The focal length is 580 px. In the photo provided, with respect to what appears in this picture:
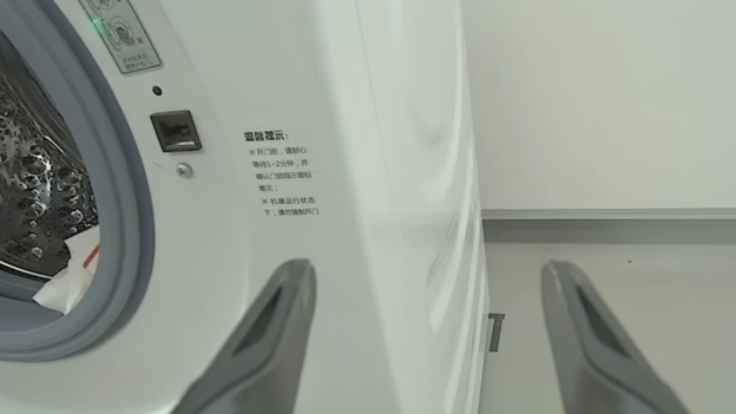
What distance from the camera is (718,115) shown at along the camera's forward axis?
2.750 ft

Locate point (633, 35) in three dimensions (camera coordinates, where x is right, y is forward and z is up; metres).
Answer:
(0.375, 0.823, 0.243)

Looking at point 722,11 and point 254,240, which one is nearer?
point 254,240

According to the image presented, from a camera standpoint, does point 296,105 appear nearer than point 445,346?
Yes

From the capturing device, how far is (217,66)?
10.82 inches

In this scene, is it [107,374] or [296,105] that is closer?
[296,105]

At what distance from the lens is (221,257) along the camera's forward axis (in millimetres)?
350

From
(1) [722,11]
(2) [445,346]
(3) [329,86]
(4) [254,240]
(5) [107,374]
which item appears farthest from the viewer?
(1) [722,11]

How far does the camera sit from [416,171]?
1.347 feet

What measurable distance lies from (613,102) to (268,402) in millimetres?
895

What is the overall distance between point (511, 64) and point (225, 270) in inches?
26.02

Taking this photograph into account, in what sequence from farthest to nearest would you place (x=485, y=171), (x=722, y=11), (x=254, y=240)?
1. (x=485, y=171)
2. (x=722, y=11)
3. (x=254, y=240)

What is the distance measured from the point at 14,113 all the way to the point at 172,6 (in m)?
0.612

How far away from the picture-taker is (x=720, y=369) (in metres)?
0.718

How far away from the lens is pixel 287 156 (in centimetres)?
28.9

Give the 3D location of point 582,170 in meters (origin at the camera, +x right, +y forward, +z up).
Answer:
(0.344, 0.929, 0.061)

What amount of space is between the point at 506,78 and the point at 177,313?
2.191ft

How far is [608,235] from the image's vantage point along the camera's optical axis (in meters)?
1.032

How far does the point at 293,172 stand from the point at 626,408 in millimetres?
233

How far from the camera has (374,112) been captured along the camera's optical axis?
0.323 m

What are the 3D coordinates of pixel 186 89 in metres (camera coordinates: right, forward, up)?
(-0.092, 0.304, 0.059)

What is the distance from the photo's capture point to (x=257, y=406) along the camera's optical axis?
80mm

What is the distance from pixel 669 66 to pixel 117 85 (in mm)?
774
